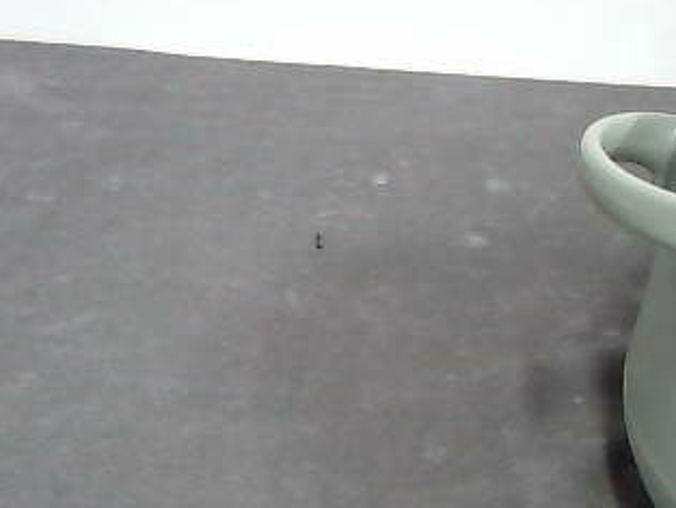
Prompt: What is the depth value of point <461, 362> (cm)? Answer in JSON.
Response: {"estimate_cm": 39.0}

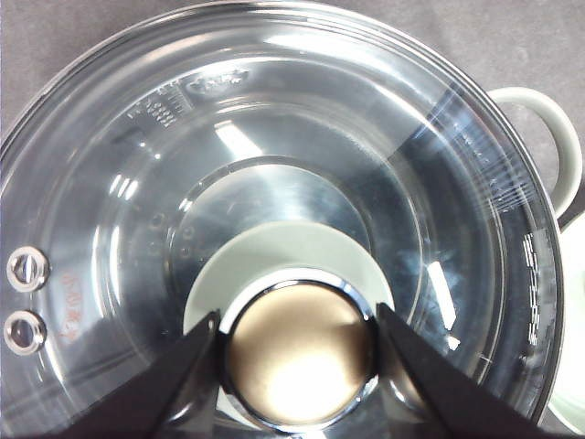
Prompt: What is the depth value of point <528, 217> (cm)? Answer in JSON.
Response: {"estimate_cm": 19.0}

